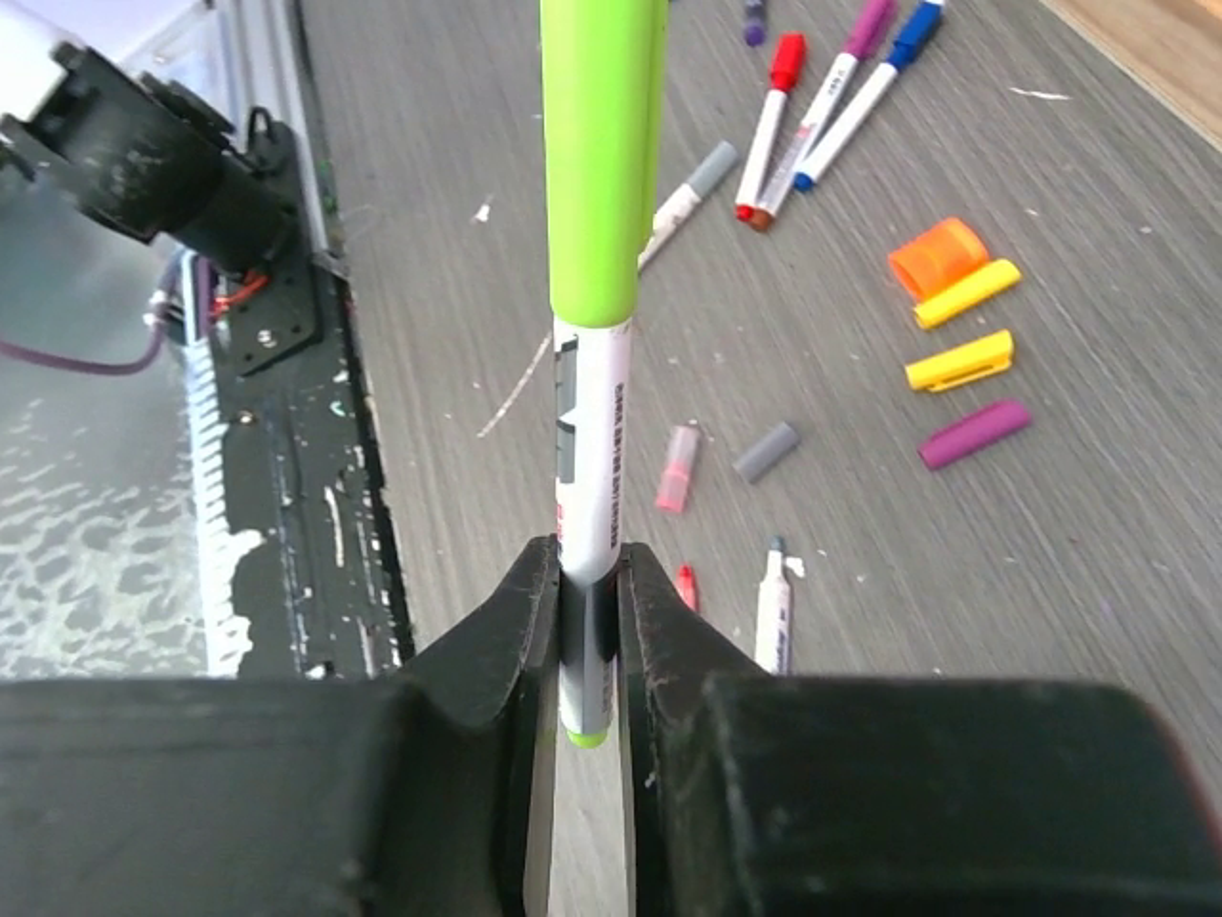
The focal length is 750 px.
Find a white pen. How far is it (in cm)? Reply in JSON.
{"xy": [774, 610], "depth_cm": 30.9}
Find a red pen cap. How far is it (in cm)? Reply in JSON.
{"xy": [791, 48], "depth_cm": 38.1}
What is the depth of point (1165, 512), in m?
0.272
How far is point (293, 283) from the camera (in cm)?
48.2
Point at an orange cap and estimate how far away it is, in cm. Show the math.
Position in the image: (944, 253)
Edges: (922, 233), (954, 283)
Size in the image = √((954 - 922)² + (283 - 233)²) = 59 px
True size ≈ 2.7 cm
Depth = focal length × true size / size in the image = 750 × 2.7 / 59 = 34.3 cm
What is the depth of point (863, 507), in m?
0.314
